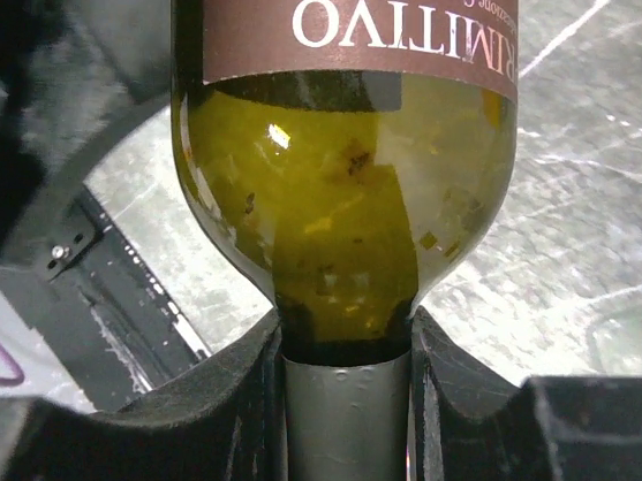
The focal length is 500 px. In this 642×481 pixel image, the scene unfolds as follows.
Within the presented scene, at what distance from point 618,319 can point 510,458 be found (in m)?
0.363

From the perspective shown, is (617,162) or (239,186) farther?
(617,162)

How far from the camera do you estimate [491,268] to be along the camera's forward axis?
0.371 meters

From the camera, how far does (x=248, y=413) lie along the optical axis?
3.37 inches

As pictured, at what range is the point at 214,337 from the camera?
434 millimetres

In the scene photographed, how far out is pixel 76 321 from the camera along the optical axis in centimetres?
46.7

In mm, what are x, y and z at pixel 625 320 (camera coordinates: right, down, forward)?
(223, 59, 343)

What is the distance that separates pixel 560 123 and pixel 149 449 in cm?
38.1

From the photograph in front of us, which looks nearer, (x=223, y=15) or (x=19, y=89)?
(x=223, y=15)

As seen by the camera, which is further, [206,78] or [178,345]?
[178,345]

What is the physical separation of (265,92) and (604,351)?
35.8 centimetres

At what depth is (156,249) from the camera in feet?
1.480

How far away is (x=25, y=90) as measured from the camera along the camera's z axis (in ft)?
0.468

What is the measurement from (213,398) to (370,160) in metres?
0.045

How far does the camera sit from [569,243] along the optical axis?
355mm

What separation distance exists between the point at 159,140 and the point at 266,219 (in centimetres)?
39.2

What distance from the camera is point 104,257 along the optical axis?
0.464 m

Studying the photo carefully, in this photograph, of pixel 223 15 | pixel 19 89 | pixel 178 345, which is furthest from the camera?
pixel 178 345

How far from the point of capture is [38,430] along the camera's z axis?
0.040 meters

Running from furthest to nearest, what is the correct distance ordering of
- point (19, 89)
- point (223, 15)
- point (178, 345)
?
point (178, 345) > point (19, 89) > point (223, 15)

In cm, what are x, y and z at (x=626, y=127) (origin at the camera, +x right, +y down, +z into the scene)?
(22.4, -8.4, 34.6)

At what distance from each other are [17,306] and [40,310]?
24mm

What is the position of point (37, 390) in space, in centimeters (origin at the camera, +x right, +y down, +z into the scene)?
(-25.5, 13.7, 47.8)
